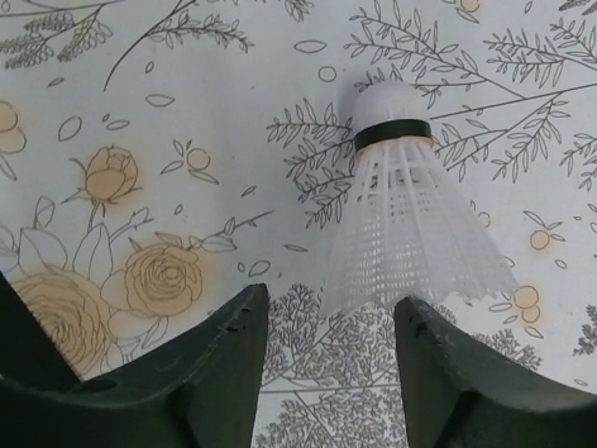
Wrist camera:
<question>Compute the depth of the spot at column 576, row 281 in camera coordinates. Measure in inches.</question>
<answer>About 7.7 inches.</answer>
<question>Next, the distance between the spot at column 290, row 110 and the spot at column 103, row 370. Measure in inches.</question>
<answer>About 4.4 inches.</answer>
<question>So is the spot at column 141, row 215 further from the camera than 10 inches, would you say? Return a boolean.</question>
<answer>False</answer>
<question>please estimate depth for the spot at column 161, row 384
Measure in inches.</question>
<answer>About 3.0 inches.</answer>
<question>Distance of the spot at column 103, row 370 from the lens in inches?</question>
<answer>About 6.9 inches.</answer>
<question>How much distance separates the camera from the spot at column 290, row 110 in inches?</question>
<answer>About 7.0 inches.</answer>
